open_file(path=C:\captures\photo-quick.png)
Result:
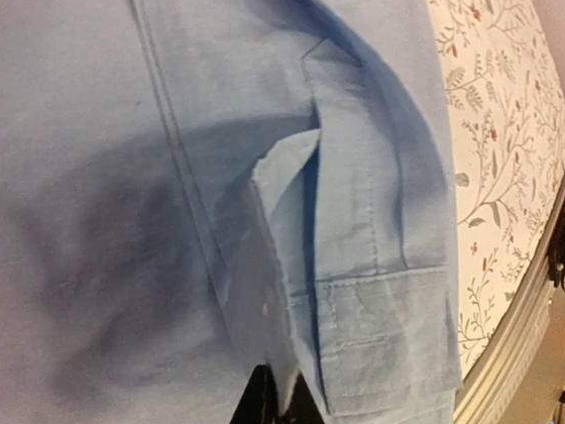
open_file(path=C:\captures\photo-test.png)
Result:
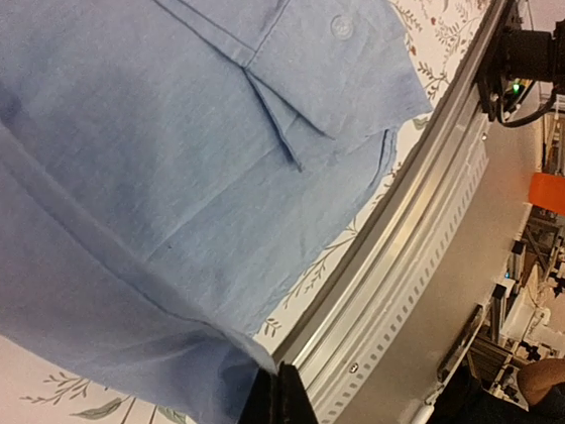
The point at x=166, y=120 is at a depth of 12 centimetres.
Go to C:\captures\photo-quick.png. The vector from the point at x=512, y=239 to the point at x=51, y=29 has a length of 36 centimetres.
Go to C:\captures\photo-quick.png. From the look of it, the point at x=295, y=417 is 7 centimetres from the camera.
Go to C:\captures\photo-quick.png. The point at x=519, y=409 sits 34 centimetres from the camera.
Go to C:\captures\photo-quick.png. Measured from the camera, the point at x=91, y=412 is 11 centimetres away.
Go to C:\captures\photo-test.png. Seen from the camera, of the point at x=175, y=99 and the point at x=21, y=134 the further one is the point at x=175, y=99.
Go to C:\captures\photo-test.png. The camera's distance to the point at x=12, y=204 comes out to 9 centimetres.
